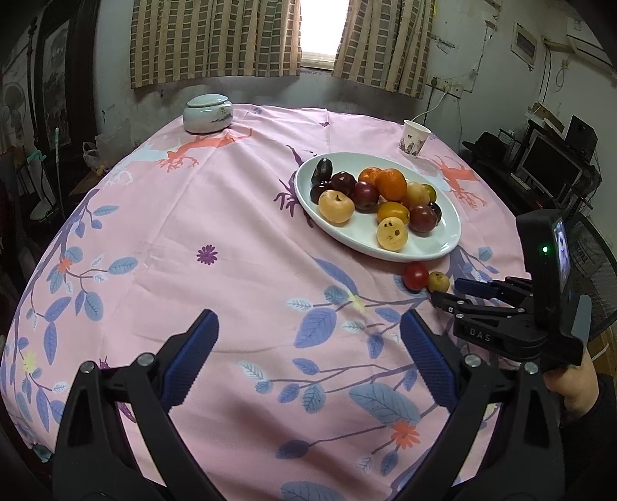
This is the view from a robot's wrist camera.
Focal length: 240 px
Camera distance of the point at (351,58) (inches)?
~32.6 inches

Find the depth of the point at (434,120). [inches]
~42.9 inches

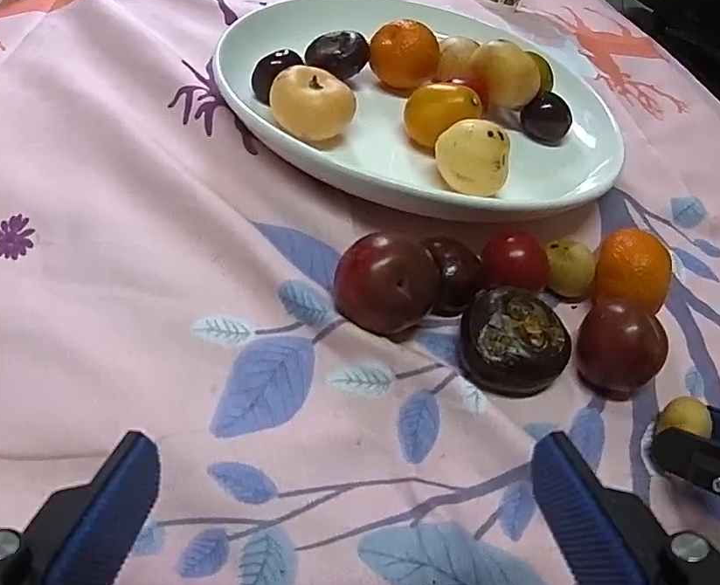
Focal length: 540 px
Camera distance of the point at (388,418) (inches)?
~7.4 inches

Find the depth of the point at (21,0). [inches]
~15.6 inches

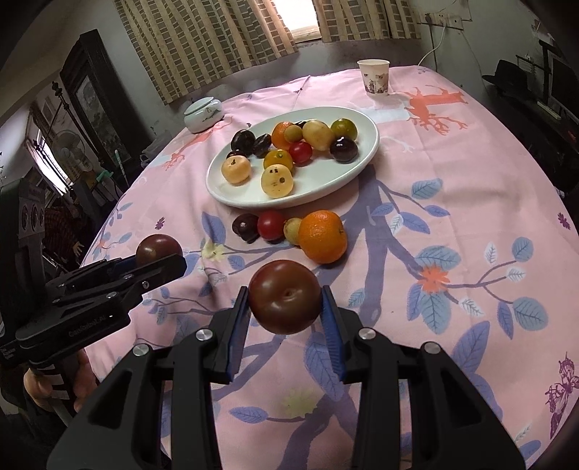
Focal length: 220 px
Camera distance of the point at (216,340) (inches)?
~2.9 inches

Find the depth of the point at (259,225). [inches]
~8.9 inches

